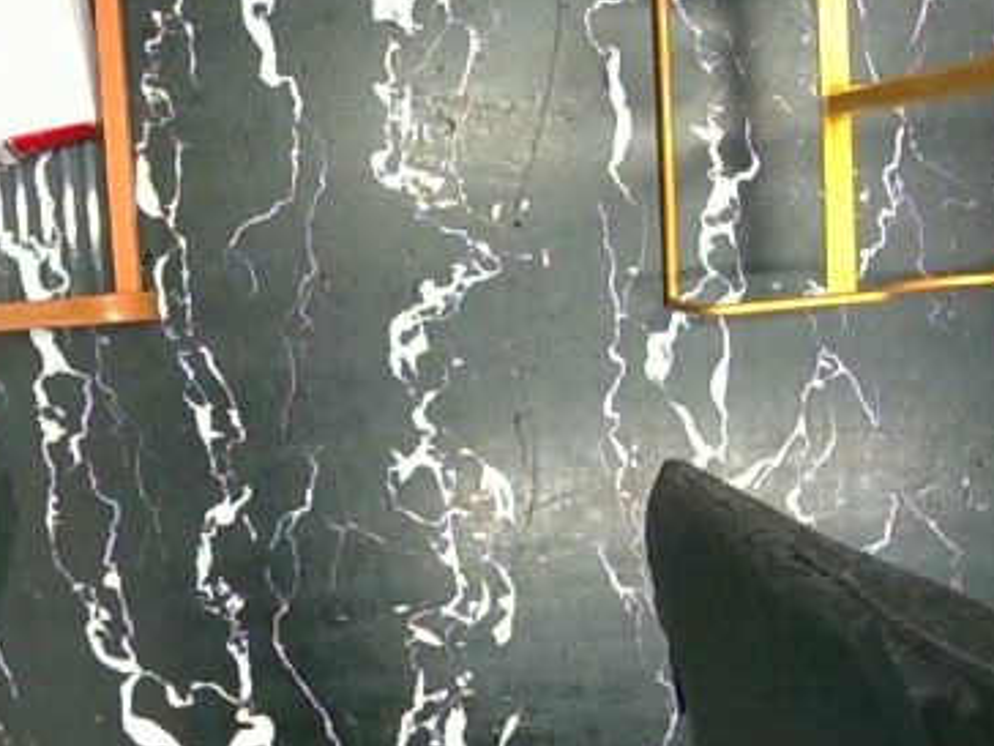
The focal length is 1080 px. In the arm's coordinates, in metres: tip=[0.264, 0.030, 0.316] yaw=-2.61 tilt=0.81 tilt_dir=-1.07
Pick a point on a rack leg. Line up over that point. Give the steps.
Rack leg: pixel (839, 36)
Where the gripper would land: (313, 345)
Gap right in the picture ≈ 0.194 m
Gap up in the picture ≈ 0.119 m
Picture right, in the arm's axes = (cos(yaw), sin(yaw)) = (cos(-2.61), sin(-2.61)) = (-0.862, -0.507)
Picture up, in the arm's axes = (-sin(yaw), cos(yaw)) = (0.507, -0.862)
Move = gap right * picture right + gap up * picture up = 0.194 * (-0.862, -0.507) + 0.119 * (0.507, -0.862) = (-0.107, -0.201) m
Target = tip + move = (0.264, 0.030) + (-0.107, -0.201) = (0.157, -0.171) m
Length of the move = sqrt((-0.107)^2 + (-0.201)^2) = 0.228 m
Lined up before the move (within 0.02 m)? 0.228 >= 0.02, so no
